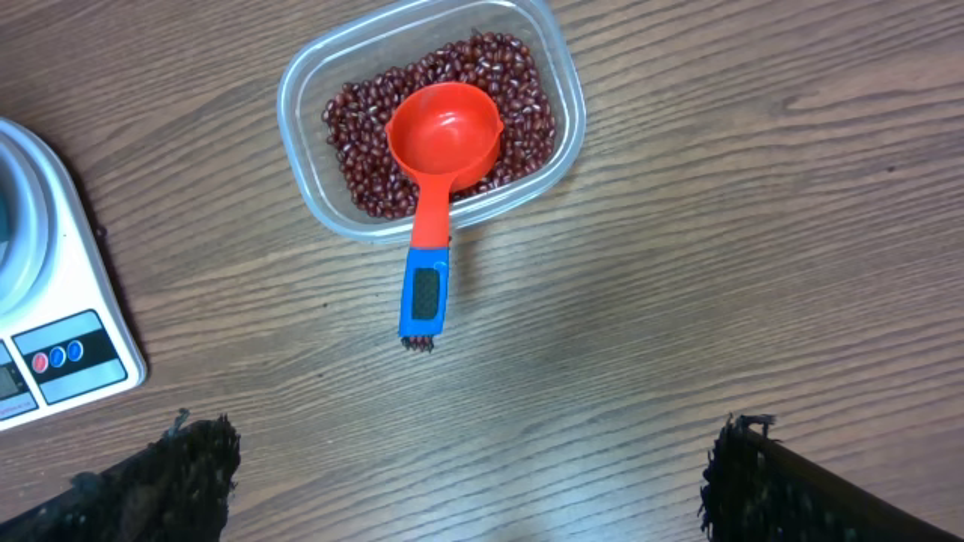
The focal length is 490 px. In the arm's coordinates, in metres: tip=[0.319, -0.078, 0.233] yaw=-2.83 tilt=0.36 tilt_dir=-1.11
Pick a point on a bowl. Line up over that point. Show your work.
Bowl: at (402, 30)
Spot straight below the gripper: (499, 294)
Offset right in the picture ≈ -0.053 m
Offset up in the picture ≈ 0.152 m
Picture right, in the arm's axes = (cos(yaw), sin(yaw)) = (cos(-2.83), sin(-2.83)) = (-0.952, -0.307)
Picture up, in the arm's axes = (-sin(yaw), cos(yaw)) = (0.307, -0.952)
Move = offset right × picture right + offset up × picture up = -0.053 × (-0.952, -0.307) + 0.152 × (0.307, -0.952) = (0.097, -0.128) m
Goal = tip + move = (0.319, -0.078) + (0.097, -0.128) = (0.416, -0.206) m
Length of the move = √(0.097² + (-0.128)²) = 0.161 m
Lined up before moving (within 0.02 m)? 0.161 ≥ 0.02, so no
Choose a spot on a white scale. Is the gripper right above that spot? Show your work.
White scale: at (71, 362)
Spot straight below the gripper: (499, 294)
Offset right in the picture ≈ -0.301 m
Offset up in the picture ≈ -0.051 m
Picture right, in the arm's axes = (cos(yaw), sin(yaw)) = (cos(-2.83), sin(-2.83)) = (-0.952, -0.307)
Picture up, in the arm's axes = (-sin(yaw), cos(yaw)) = (0.307, -0.952)
Move = offset right × picture right + offset up × picture up = -0.301 × (-0.952, -0.307) + (-0.051) × (0.307, -0.952) = (0.271, 0.141) m
Goal = tip + move = (0.319, -0.078) + (0.271, 0.141) = (0.590, 0.063) m
Length of the move = √(0.271² + 0.141²) = 0.305 m
Lined up (within 0.02 m)? 0.305 ≥ 0.02, so no
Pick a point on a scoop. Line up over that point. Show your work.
Scoop: at (443, 128)
Spot straight below the gripper: (499, 294)
Offset right in the picture ≈ -0.034 m
Offset up in the picture ≈ 0.104 m
Picture right, in the arm's axes = (cos(yaw), sin(yaw)) = (cos(-2.83), sin(-2.83)) = (-0.952, -0.307)
Picture up, in the arm's axes = (-sin(yaw), cos(yaw)) = (0.307, -0.952)
Move = offset right × picture right + offset up × picture up = -0.034 × (-0.952, -0.307) + 0.104 × (0.307, -0.952) = (0.064, -0.089) m
Goal = tip + move = (0.319, -0.078) + (0.064, -0.089) = (0.383, -0.167) m
Length of the move = √(0.064² + (-0.089)²) = 0.110 m
Lined up before moving (within 0.02 m)? 0.110 ≥ 0.02, so no
